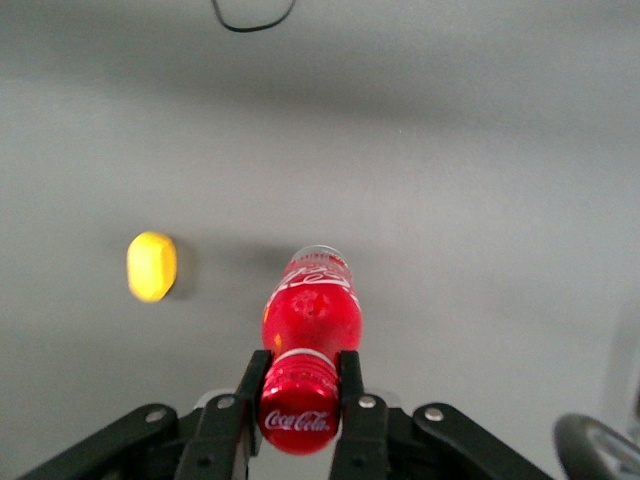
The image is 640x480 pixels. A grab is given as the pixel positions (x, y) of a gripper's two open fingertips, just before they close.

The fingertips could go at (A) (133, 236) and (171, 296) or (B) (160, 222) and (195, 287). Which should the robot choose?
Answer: A

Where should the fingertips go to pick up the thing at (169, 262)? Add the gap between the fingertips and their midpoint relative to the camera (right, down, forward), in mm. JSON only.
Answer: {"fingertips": [[138, 232], [170, 297]], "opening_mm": 90, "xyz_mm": [-208, 31, 471]}

